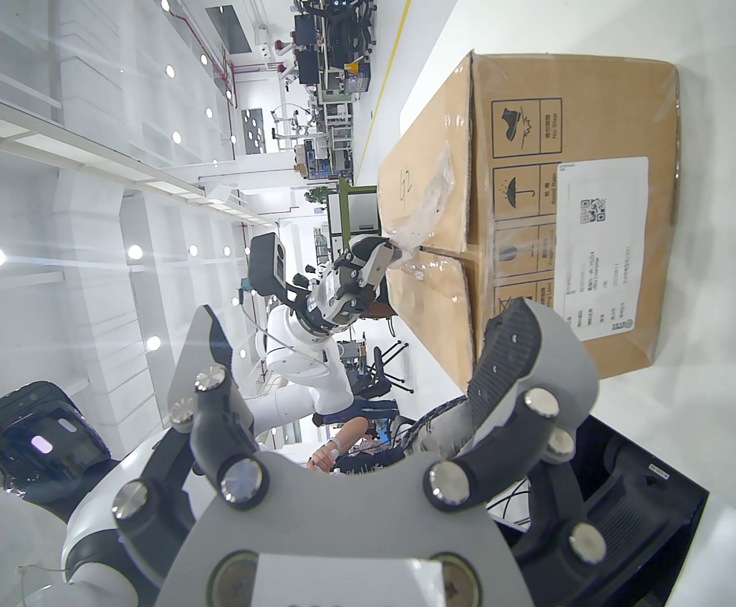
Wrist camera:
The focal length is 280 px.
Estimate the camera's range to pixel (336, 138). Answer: 611.2cm.
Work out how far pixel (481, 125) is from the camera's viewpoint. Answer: 16.0cm.
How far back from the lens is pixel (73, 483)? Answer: 43.1cm.
